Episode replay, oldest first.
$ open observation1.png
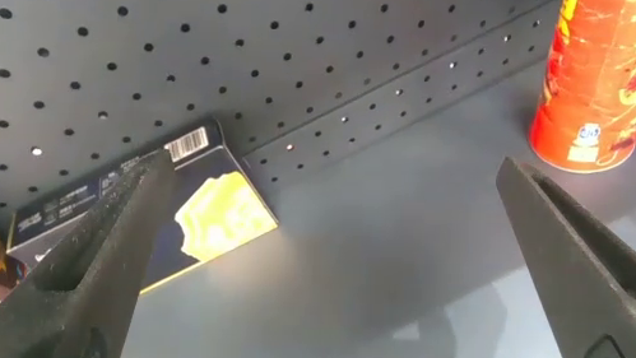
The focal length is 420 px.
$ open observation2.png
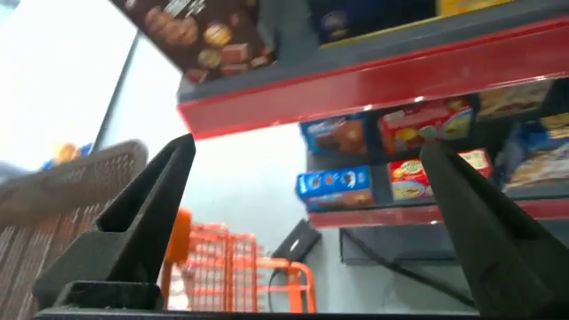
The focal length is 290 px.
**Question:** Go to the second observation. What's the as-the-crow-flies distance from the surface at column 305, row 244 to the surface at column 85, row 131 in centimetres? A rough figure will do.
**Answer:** 171

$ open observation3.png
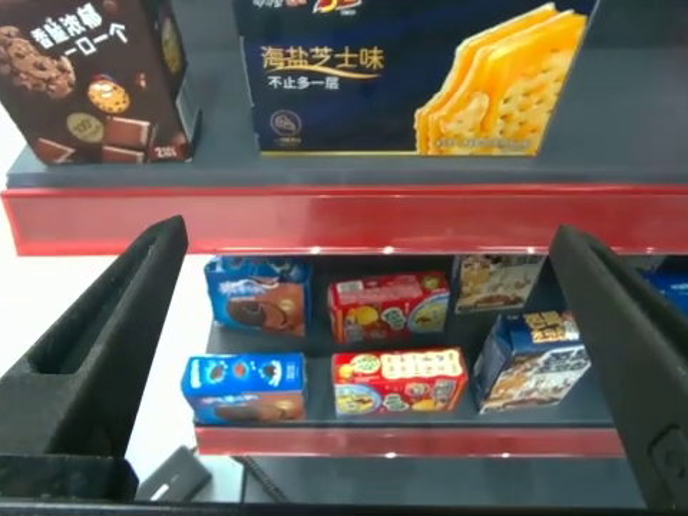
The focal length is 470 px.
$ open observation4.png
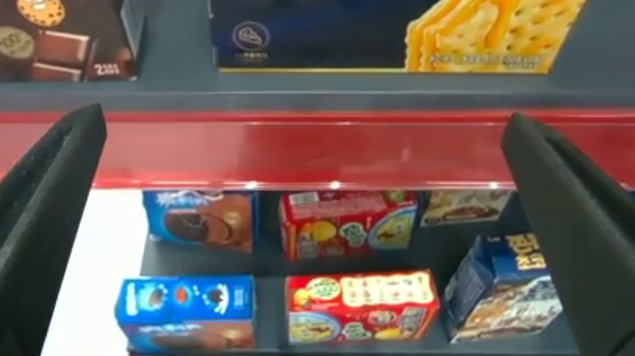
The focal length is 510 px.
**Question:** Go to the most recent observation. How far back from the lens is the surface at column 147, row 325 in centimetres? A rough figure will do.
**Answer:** 47

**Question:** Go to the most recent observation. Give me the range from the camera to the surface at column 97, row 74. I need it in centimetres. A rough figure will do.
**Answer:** 22

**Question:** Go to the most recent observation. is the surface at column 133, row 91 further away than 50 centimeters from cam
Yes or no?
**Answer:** no

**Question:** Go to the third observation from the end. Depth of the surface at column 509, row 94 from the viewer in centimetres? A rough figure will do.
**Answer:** 47

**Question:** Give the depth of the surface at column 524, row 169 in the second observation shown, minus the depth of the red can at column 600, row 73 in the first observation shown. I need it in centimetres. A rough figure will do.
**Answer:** 17

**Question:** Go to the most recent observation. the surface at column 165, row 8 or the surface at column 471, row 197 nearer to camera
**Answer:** surface at column 165, row 8

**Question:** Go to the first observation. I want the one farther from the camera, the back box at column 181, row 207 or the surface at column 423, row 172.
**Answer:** surface at column 423, row 172

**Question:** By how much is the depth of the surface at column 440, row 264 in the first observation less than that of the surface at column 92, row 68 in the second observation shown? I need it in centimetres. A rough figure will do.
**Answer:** 175

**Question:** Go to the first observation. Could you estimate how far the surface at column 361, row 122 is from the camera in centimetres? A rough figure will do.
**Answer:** 35

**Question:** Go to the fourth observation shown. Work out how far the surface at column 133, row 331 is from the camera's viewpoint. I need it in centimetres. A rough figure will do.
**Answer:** 48

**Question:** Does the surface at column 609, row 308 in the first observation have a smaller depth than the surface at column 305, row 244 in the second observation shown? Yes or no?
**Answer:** yes

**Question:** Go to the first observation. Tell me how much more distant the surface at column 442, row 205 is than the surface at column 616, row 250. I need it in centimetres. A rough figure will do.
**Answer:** 22

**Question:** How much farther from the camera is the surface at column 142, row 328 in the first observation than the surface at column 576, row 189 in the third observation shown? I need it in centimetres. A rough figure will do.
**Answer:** 6

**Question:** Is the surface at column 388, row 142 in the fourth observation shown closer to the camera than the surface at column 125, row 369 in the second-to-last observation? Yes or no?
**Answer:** no

